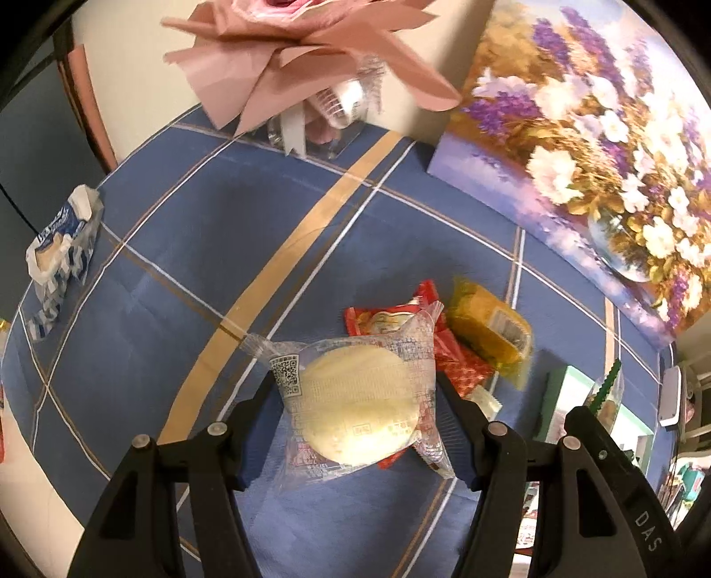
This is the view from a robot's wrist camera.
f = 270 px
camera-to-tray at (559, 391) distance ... 20.1 centimeters.
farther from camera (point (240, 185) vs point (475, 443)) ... Point (240, 185).
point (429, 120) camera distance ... 33.9 centimeters.
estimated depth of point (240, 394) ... 20.2 centimeters.
